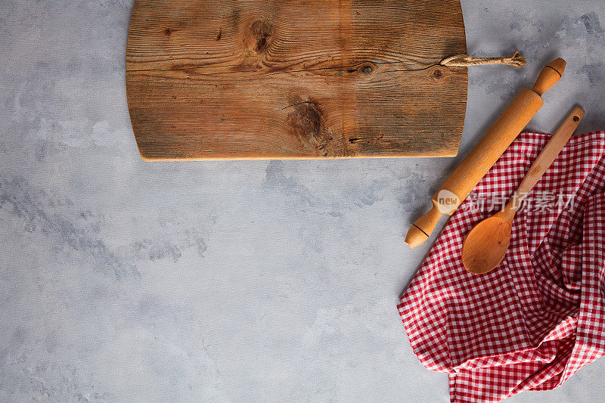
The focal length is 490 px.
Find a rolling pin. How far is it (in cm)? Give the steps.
Position in the image: (485, 153)
Opposite edges: (408, 244), (563, 60)
Size in pixels = √((563 − 408)² + (244 − 60)²) = 241 px
Actual size ≈ 33.0 cm
Depth = focal length × actual size / size in pixels = 490 × 33.0 / 241 = 67.1 cm
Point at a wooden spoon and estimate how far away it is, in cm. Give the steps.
Position in the image: (501, 223)
Opposite edges: (468, 270), (581, 108)
Size in pixels = √((581 − 468)² + (270 − 108)²) = 198 px
Actual size ≈ 28.1 cm
Depth = focal length × actual size / size in pixels = 490 × 28.1 / 198 = 69.5 cm
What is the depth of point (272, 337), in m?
0.740
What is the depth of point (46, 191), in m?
0.721
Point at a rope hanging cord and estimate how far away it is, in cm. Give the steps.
Position in the image: (480, 61)
Opposite edges: (439, 62), (525, 60)
Size in pixels = √((525 − 439)² + (62 − 60)²) = 86 px
Actual size ≈ 11.5 cm
Depth = focal length × actual size / size in pixels = 490 × 11.5 / 86 = 65.5 cm
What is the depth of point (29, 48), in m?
0.711
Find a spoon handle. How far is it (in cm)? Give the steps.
Position in the image: (545, 158)
Opposite edges: (506, 214), (581, 108)
Size in pixels = √((581 − 506)² + (214 − 108)²) = 130 px
Actual size ≈ 18.2 cm
Depth = focal length × actual size / size in pixels = 490 × 18.2 / 130 = 68.6 cm
